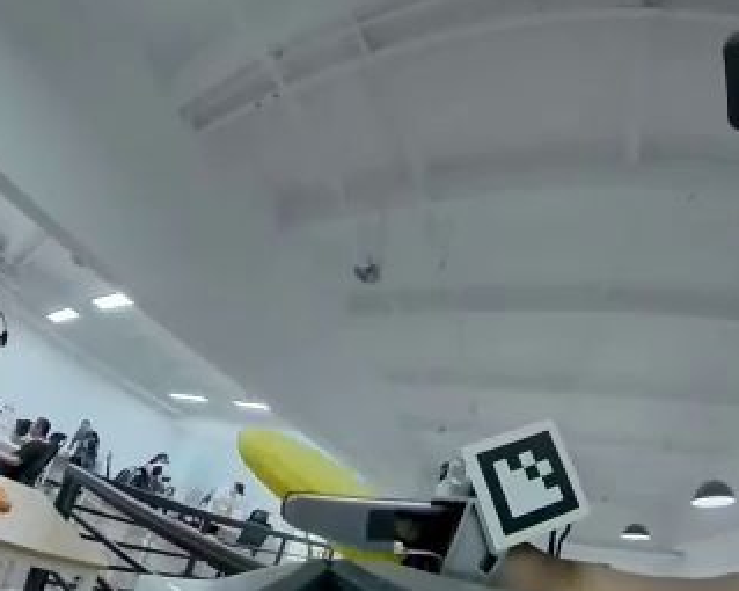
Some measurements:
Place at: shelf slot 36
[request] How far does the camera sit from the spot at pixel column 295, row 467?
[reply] Approx. 0.22 metres
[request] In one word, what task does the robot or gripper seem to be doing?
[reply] Grasping
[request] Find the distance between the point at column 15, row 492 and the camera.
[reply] Approx. 1.04 metres
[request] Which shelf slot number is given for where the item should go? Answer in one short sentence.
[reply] The item should go in shelf slot 36.
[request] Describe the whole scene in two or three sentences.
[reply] The camera is tilted and looks up at a large pale ceiling with beams and hanging lamps. At the bottom are gripper parts, a yellow object and a black-and-white square marker. On the left, people sit in a bright work area beyond a dark railing.
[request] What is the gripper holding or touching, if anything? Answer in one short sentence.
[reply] It seems to be holding a smooth, rounded yellow object.
